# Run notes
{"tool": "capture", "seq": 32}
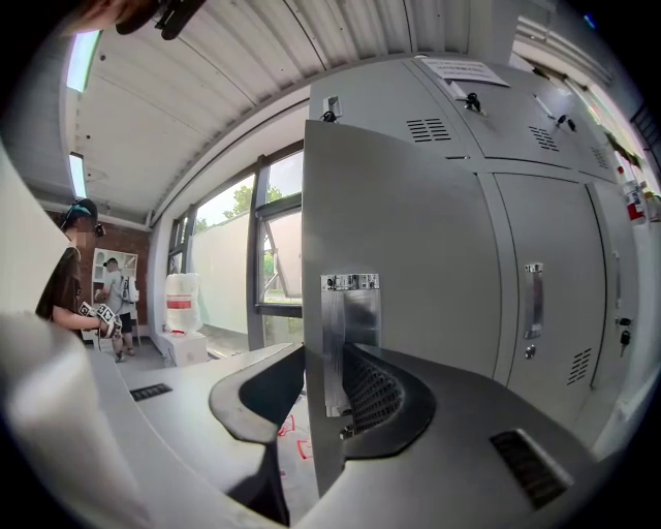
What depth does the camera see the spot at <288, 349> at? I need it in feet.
0.3 ft
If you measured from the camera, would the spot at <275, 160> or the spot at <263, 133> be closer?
the spot at <263, 133>
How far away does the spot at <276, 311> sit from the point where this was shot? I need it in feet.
3.8 ft
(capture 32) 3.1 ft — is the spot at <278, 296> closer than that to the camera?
no
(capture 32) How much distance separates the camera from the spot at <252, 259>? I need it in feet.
4.2 ft
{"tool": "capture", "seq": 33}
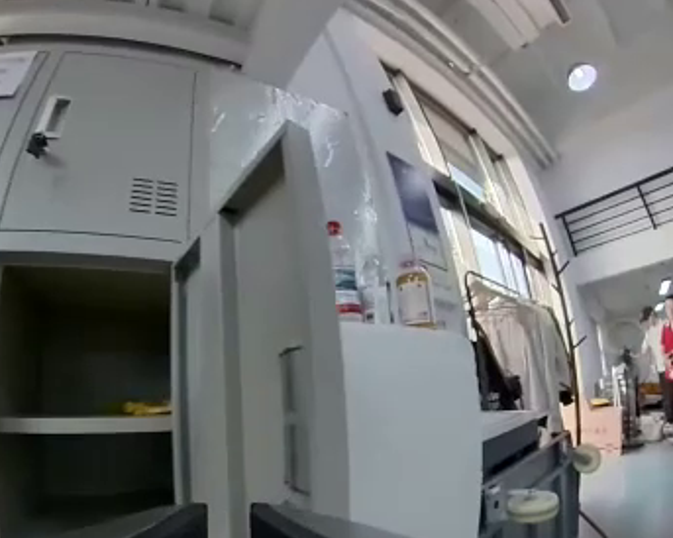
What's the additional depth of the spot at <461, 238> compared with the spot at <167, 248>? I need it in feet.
7.9 ft
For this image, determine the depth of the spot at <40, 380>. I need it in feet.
1.1 ft
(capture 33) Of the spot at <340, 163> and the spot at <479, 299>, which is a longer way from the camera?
the spot at <479, 299>
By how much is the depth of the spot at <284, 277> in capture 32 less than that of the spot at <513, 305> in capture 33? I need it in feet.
2.0 ft
